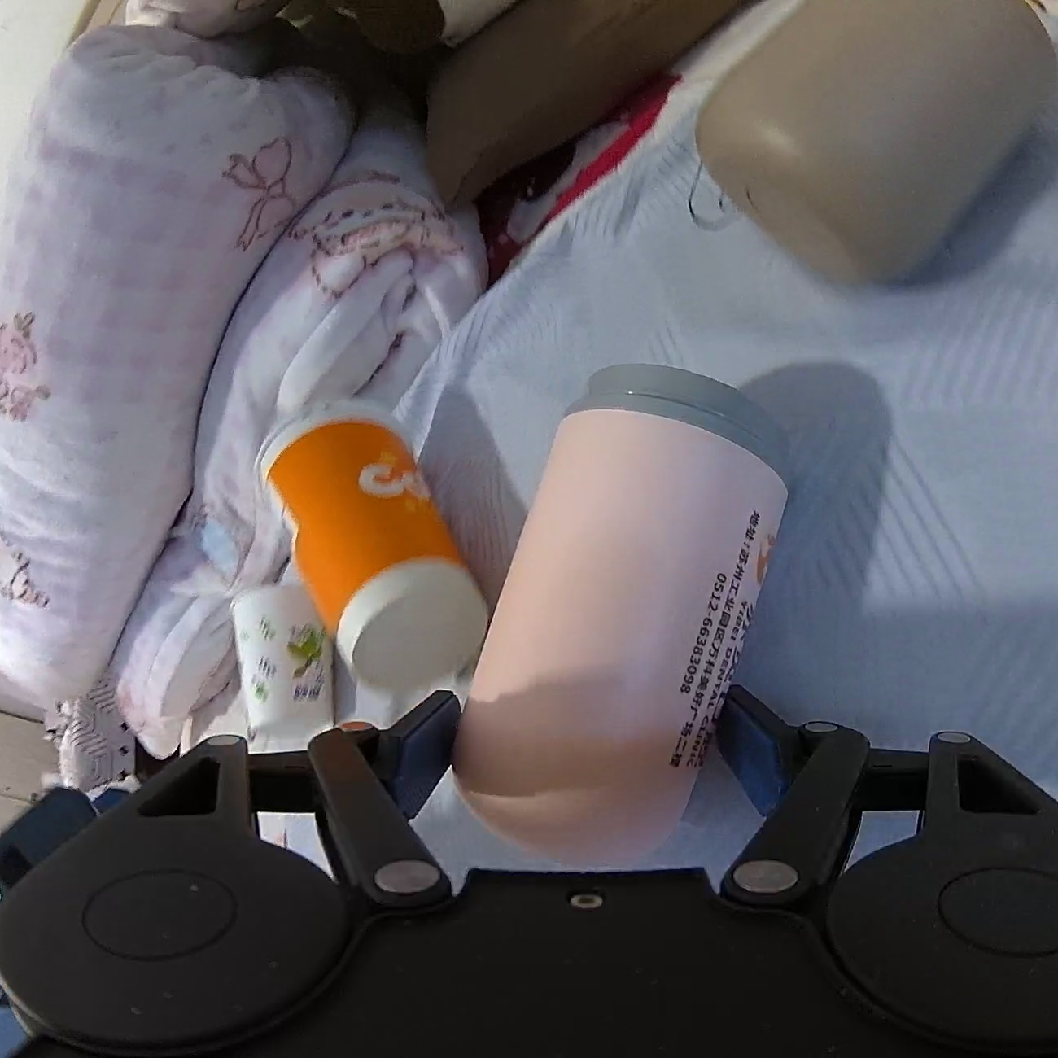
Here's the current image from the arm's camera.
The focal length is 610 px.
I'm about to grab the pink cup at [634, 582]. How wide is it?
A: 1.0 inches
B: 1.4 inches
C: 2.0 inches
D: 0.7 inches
C
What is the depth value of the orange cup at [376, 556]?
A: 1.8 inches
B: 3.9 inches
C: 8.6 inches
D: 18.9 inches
C
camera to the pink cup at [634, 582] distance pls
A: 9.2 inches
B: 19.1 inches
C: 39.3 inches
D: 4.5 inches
D
